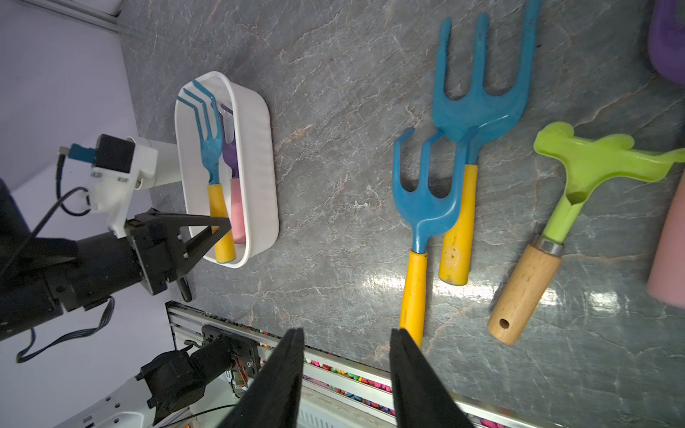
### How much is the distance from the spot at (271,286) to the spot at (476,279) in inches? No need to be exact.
12 in.

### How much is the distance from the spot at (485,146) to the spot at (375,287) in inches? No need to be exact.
7 in.

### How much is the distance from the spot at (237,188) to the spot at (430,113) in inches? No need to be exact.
12 in.

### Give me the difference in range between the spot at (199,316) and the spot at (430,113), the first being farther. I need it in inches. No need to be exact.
13 in.

